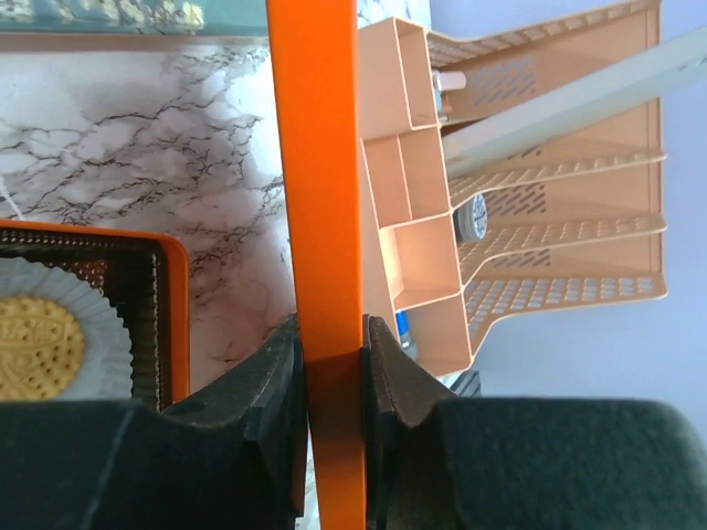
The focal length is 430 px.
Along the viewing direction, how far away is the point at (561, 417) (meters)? The camera is 0.03 m from the point at (561, 417).
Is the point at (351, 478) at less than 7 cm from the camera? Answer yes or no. no
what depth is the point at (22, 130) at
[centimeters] 19 cm, roughly.
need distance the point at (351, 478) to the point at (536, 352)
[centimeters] I get 64 cm.
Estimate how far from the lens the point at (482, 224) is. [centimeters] Approximately 55 cm.
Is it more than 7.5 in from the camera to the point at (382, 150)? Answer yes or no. yes
